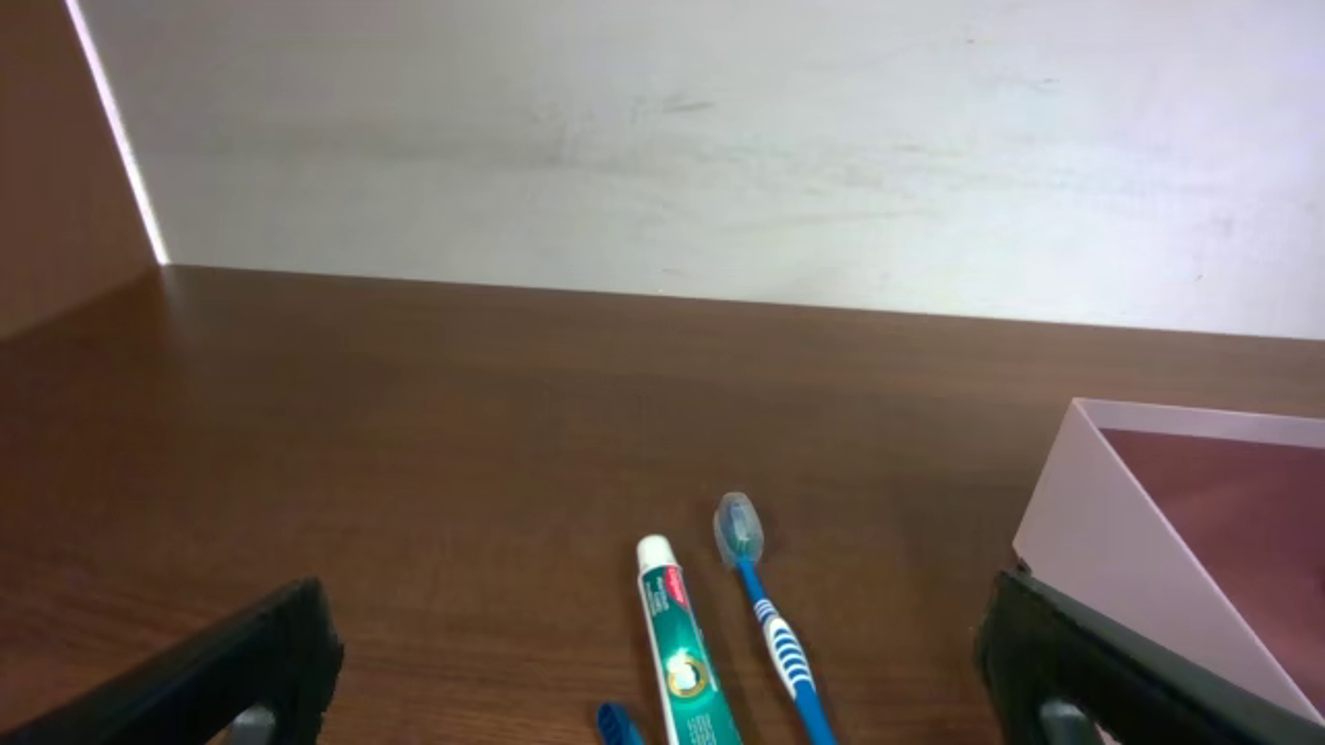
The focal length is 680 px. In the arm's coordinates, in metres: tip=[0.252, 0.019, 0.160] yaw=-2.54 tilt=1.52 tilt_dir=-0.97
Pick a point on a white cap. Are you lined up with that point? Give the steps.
White cap: at (655, 555)
Going straight down, the gripper lands: below the picture
Gap right in the picture ≈ 0.002 m
Gap up in the picture ≈ 0.164 m
Picture right, in the arm's axes = (cos(yaw), sin(yaw)) = (cos(-2.54), sin(-2.54)) = (-0.824, -0.566)
Picture up, in the arm's axes = (-sin(yaw), cos(yaw)) = (0.566, -0.824)
Move = gap right × picture right + gap up × picture up = 0.002 × (-0.824, -0.566) + 0.164 × (0.566, -0.824) = (0.091, -0.136) m
Target = tip + move = (0.252, 0.019) + (0.091, -0.136) = (0.343, -0.117) m
Length of the move = √(0.091² + (-0.136)²) = 0.164 m
Lined up (within 0.02 m)? 0.164 ≥ 0.02, so no
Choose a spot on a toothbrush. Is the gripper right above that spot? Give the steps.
Toothbrush: at (738, 530)
Going straight down, the gripper lands: below the picture
Gap right in the picture ≈ 0.041 m
Gap up in the picture ≈ 0.184 m
Picture right, in the arm's axes = (cos(yaw), sin(yaw)) = (cos(-2.54), sin(-2.54)) = (-0.824, -0.566)
Picture up, in the arm's axes = (-sin(yaw), cos(yaw)) = (0.566, -0.824)
Move = gap right × picture right + gap up × picture up = 0.041 × (-0.824, -0.566) + 0.184 × (0.566, -0.824) = (0.070, -0.175) m
Target = tip + move = (0.252, 0.019) + (0.070, -0.175) = (0.322, -0.156) m
Length of the move = √(0.070² + (-0.175)²) = 0.188 m
Lined up (within 0.02 m)? 0.188 ≥ 0.02, so no
